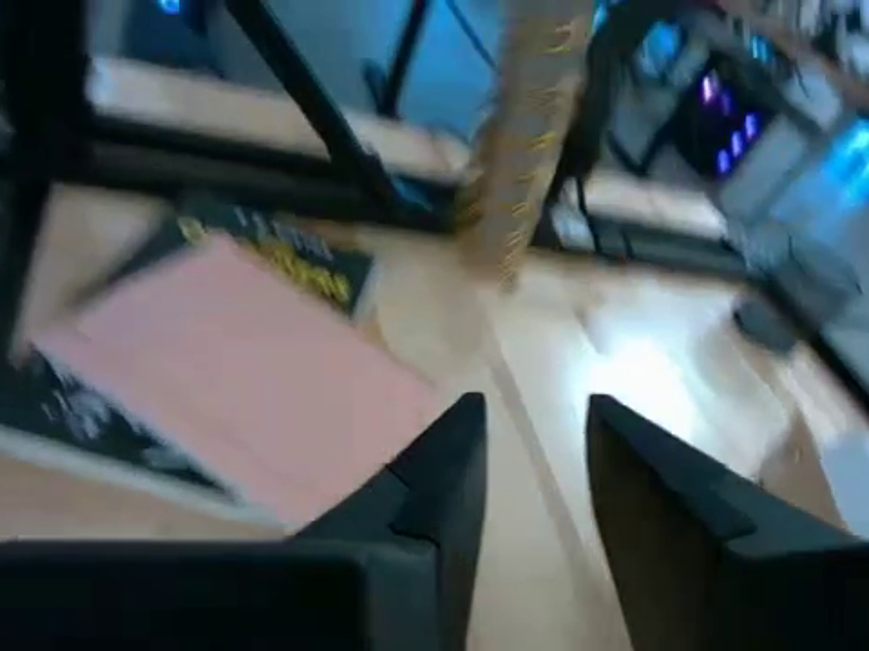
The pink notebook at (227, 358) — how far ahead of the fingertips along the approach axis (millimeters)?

192 millimeters in the pointing direction.

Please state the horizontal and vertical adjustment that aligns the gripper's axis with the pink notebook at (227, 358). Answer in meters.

The gripper should go 0.155 meters to the left and 0.071 meters down.

